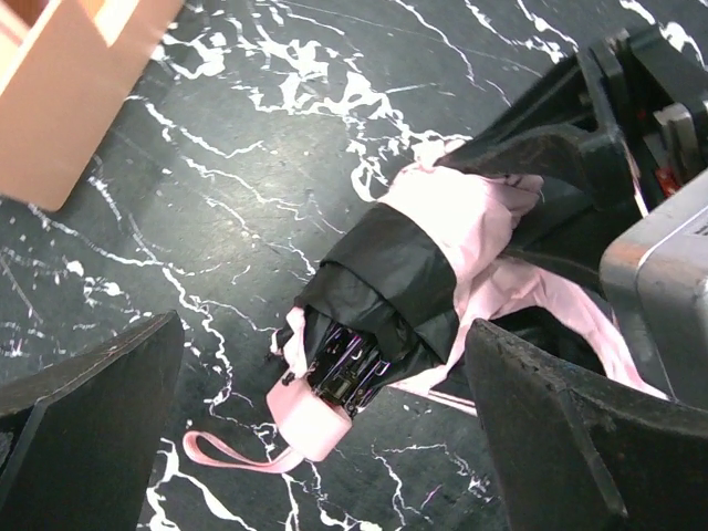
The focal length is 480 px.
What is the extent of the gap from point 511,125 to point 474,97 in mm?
85

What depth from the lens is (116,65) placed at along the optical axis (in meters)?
0.23

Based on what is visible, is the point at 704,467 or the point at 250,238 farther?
the point at 250,238

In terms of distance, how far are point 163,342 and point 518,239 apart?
0.16 meters

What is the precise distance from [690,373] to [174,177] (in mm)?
237

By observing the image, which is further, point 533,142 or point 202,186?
point 202,186

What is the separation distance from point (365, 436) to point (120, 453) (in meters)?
0.18

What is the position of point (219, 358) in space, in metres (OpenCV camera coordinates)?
(-0.073, 0.050, 0.254)

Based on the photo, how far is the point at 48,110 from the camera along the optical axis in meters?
0.19

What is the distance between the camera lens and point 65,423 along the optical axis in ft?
0.27

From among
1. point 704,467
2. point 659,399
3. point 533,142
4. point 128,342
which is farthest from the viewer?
point 533,142

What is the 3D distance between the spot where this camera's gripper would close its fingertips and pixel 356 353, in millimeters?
62

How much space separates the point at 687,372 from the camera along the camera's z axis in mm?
97

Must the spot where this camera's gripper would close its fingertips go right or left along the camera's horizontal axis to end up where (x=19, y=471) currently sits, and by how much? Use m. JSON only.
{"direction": "left", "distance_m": 0.041}

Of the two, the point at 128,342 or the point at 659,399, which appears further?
the point at 128,342

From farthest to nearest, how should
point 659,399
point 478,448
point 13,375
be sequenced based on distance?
point 478,448, point 13,375, point 659,399

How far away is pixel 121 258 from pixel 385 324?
0.15 m

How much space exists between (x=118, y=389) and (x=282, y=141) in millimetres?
189

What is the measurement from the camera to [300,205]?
0.27 m

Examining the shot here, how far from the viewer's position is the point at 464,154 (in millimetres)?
225

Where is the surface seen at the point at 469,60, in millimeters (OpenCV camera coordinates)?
(68, -122, 288)

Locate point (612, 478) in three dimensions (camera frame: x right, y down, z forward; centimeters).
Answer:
(4.0, 3.3, 7.5)

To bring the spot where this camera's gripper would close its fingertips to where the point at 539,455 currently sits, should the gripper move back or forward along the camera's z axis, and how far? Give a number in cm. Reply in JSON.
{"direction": "back", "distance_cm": 4.9}

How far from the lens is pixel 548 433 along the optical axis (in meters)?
0.10

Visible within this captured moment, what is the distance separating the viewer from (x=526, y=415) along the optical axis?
0.11 m

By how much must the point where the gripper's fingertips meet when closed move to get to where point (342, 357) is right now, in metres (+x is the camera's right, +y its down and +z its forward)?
(0.005, 0.021, 0.057)

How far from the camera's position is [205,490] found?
0.25 metres
